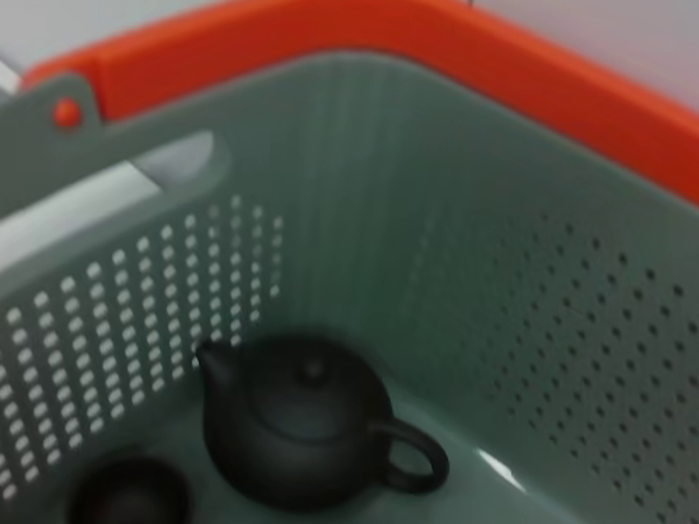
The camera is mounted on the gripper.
Is the spot at column 357, row 446 less than 170 mm from the camera? Yes or no?
no
Please give distance of the dark teapot at column 301, row 423 from the spot at column 23, row 338. Roughly is fine. Reply in plain English.
The segment joining the dark teapot at column 301, row 423 and the spot at column 23, row 338 has a length of 115 mm.
Find the depth of the spot at column 91, row 397. Roughly is fine. Reply in plain English.
Looking through the camera, the spot at column 91, row 397 is about 325 mm away.
Does the dark teapot at column 301, row 423 fall at a range of less than 100 mm from the camera? Yes or no?
no
Could you estimate how far the spot at column 513, row 453 is from the camera? Roughly is fine. Reply in plain English.
The scene depth at the spot at column 513, row 453 is 382 mm.
If you measured from the camera, how much farther would the spot at column 415, row 272 be than the spot at column 659, row 210? Roughly is fine. Reply in plain English.
Relative to the spot at column 659, row 210, the spot at column 415, row 272 is further back by 77 mm.
Not the pixel distance, the real one: how far is the spot at column 357, row 446 from the spot at column 415, row 272? Roughly is fine. Reply in plain English.
The spot at column 357, row 446 and the spot at column 415, row 272 sit about 75 mm from each other.
So is the spot at column 23, row 338 further from the camera than 450 mm, would you say? Yes or no?
no
